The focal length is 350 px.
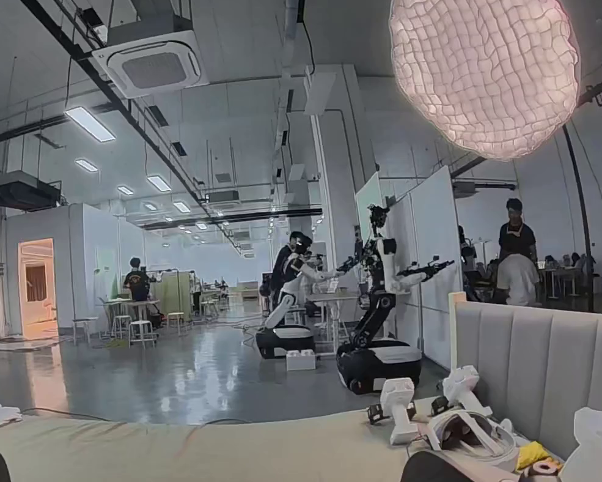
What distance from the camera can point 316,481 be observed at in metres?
0.71

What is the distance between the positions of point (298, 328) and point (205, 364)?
1.25 meters

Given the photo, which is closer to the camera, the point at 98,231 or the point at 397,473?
the point at 397,473

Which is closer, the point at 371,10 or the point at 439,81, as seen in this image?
the point at 439,81

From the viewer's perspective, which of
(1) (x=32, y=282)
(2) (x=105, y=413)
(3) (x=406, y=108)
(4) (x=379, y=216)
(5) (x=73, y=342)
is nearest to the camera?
(2) (x=105, y=413)

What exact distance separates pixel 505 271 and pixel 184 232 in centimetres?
665.7

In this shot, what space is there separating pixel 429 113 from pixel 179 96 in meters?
6.71

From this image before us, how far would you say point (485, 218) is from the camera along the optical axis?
9871 mm

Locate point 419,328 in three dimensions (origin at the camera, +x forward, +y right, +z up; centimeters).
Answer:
(369.5, 134.9, -91.3)

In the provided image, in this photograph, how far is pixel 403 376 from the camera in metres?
2.68

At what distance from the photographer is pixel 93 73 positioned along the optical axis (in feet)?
11.10

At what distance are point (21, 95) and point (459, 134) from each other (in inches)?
294.28

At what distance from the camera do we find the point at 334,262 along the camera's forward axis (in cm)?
639.5

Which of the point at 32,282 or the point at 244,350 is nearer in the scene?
the point at 244,350

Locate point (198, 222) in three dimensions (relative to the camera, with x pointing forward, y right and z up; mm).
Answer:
(7843, -2368, 446)

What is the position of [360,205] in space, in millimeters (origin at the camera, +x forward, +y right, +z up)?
(4858, 845, 501)

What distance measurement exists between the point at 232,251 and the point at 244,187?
1.76 m

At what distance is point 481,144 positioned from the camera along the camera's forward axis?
132.8 centimetres

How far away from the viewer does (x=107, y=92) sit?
385.9cm

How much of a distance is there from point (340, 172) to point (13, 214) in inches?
291.33

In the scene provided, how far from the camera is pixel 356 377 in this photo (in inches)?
104.75

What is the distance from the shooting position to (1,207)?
19.455 ft

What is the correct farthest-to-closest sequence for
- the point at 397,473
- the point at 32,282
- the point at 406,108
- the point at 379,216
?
the point at 406,108 → the point at 32,282 → the point at 379,216 → the point at 397,473
